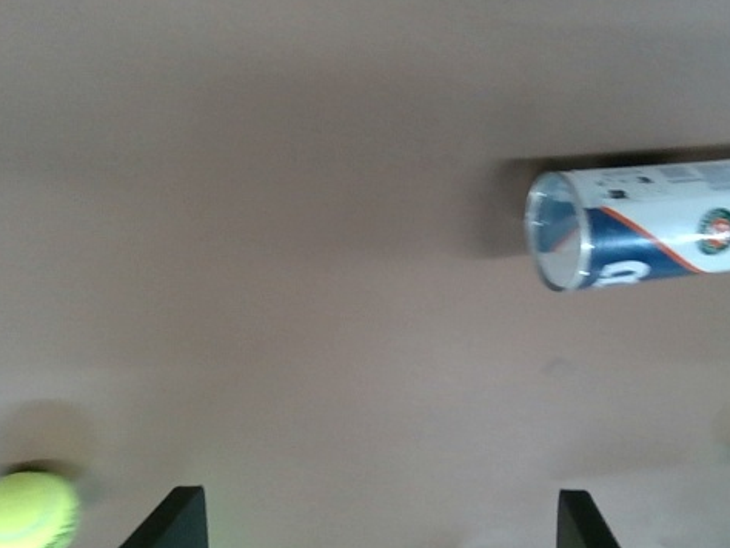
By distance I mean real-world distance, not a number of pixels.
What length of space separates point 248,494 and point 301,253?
0.853 feet

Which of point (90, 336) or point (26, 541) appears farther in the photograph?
point (26, 541)

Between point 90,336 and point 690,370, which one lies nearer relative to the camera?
point 90,336

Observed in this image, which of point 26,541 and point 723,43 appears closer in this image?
point 723,43

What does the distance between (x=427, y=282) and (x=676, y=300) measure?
9.00 inches

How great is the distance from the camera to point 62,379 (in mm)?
415

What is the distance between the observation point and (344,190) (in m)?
0.36

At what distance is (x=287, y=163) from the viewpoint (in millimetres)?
349

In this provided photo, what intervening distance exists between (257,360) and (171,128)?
17.9 centimetres

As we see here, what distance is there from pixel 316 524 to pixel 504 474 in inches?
7.64

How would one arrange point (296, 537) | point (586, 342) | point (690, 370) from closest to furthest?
point (586, 342), point (690, 370), point (296, 537)

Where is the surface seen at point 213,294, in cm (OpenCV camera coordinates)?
(-9.7, 1.4, 39.4)

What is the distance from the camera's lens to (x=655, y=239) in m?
0.34

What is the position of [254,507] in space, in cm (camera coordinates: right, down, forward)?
(-9.9, 21.2, 54.3)

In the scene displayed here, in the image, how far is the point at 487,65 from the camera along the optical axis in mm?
333

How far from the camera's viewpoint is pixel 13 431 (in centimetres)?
43.4

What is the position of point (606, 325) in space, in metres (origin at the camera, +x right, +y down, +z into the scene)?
(0.203, 0.043, 0.484)

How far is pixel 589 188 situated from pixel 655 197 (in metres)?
0.04

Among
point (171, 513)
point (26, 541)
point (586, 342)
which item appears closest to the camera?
point (171, 513)

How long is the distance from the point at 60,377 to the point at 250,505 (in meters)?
0.21

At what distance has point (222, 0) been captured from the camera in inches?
11.56

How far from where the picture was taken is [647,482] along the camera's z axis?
2.181 ft

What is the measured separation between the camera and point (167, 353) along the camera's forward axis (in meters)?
0.42
